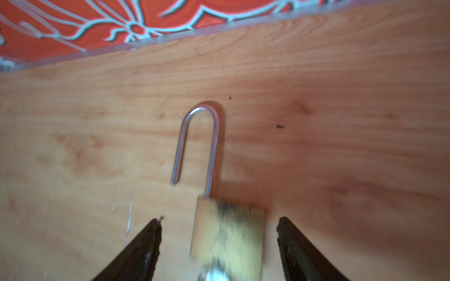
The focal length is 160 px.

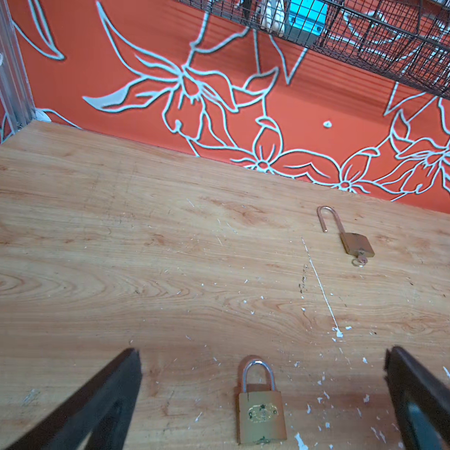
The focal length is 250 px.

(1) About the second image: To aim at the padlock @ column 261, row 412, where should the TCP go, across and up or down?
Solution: To center the padlock @ column 261, row 412 on the tool axis, the gripper moves 0.2 cm to the right and 19.5 cm down.
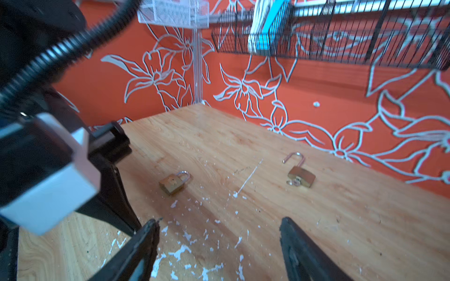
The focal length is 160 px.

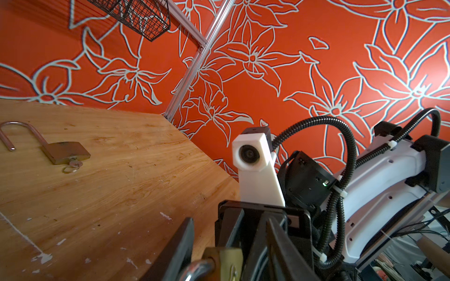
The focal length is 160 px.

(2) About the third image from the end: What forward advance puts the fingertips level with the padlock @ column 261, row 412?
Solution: Counting only the direction the gripper points, the padlock @ column 261, row 412 is ahead of the jaw tips by 8.4 cm.
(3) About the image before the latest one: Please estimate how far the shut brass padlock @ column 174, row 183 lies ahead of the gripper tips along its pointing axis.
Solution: Along the gripper's pointing direction, the shut brass padlock @ column 174, row 183 lies ahead of the fingertips by 22.9 cm.
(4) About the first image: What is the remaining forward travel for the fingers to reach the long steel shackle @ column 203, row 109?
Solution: Projected onto the approach axis, the distance from the fingertips to the long steel shackle @ column 203, row 109 comes to 10.4 cm.
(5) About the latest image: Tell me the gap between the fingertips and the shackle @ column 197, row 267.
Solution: The straight-line distance between the gripper tips and the shackle @ column 197, row 267 is 2.6 cm.
